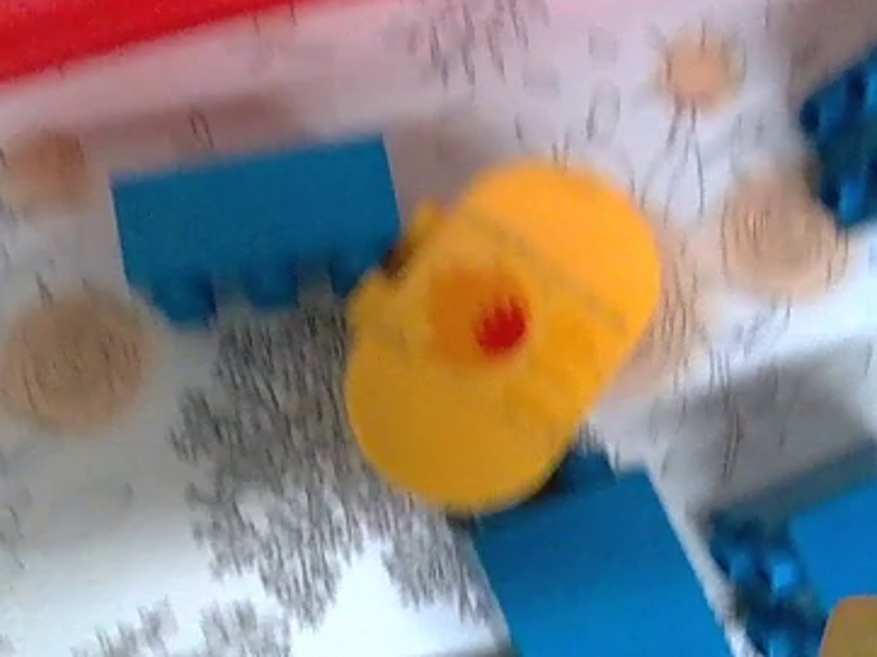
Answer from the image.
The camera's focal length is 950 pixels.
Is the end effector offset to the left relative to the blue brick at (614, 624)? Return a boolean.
true

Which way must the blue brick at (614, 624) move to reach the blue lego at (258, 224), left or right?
left

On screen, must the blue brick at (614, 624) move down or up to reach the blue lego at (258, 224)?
up

